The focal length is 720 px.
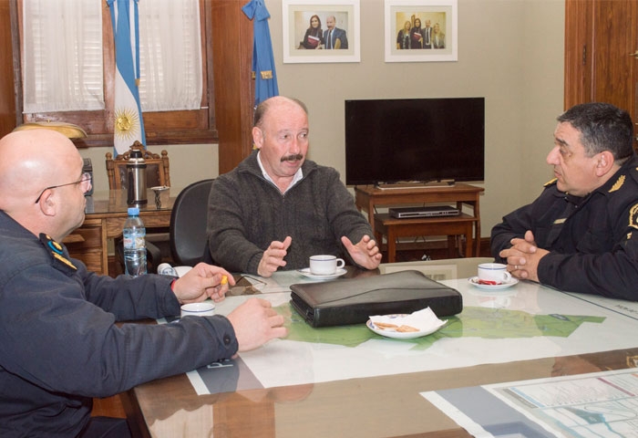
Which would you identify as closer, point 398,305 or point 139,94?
point 398,305

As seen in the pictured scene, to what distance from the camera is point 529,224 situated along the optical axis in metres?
2.57

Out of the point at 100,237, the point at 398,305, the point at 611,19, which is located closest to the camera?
the point at 398,305

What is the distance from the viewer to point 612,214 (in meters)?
2.19

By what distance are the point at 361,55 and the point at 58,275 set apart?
4.92 metres

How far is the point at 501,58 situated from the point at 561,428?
5.53m

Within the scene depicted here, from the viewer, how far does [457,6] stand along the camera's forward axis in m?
6.09

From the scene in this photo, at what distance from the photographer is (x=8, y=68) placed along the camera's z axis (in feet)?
18.9

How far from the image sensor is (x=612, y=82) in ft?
16.6

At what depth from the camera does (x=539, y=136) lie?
6094 millimetres

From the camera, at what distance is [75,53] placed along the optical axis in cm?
605

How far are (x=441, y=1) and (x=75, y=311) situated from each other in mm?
5337

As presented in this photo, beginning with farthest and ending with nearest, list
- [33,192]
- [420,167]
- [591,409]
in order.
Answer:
[420,167] > [33,192] > [591,409]

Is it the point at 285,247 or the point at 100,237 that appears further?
the point at 100,237

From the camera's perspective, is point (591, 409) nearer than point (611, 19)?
Yes

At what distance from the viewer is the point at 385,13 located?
19.6 ft

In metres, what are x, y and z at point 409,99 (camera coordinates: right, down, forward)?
(0.74, -0.97, 5.88)

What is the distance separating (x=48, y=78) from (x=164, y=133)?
1.04 meters

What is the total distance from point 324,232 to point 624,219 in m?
1.16

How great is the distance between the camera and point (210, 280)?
1874mm

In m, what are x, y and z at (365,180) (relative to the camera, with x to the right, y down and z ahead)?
(0.37, -0.31, 5.84)

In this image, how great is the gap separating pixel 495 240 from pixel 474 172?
141 inches

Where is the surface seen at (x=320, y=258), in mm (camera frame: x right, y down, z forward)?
(4, 123, 2248)
